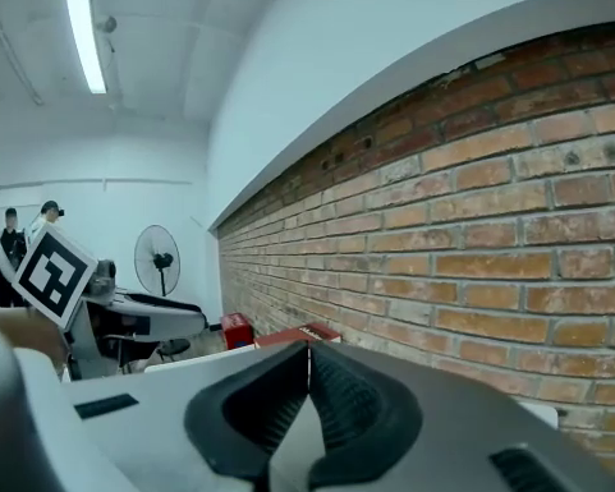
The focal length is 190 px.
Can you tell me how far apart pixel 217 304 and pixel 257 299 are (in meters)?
1.540

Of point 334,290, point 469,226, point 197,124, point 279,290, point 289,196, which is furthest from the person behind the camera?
point 197,124

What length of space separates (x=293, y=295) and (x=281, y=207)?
41.9 centimetres

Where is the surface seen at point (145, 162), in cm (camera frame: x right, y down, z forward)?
(-214.7, -107.6, 199.4)

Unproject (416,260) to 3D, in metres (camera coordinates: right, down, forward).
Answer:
(0.244, 0.033, 0.398)

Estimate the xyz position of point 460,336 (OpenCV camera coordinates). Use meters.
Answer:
(0.310, 0.188, 0.310)

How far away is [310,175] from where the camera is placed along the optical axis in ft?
2.368

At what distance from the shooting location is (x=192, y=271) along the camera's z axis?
229.6cm

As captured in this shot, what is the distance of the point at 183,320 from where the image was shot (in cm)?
17.9

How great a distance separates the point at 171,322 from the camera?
17.0cm

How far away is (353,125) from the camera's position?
526 millimetres

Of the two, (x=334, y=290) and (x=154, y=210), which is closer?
(x=334, y=290)

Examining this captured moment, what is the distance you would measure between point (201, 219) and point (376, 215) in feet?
8.185

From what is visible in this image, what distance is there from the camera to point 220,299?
8.003 feet

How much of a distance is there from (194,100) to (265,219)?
7.685 feet

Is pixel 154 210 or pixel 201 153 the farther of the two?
pixel 201 153

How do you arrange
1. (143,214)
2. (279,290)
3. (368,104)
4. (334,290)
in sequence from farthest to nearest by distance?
(143,214) > (279,290) > (334,290) > (368,104)

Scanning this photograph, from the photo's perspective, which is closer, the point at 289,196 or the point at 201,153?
the point at 289,196

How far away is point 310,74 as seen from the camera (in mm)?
467

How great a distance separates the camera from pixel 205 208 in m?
2.414

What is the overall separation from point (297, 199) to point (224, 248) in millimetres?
1584

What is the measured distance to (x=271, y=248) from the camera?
1.019m

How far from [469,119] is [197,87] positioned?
2.816 meters
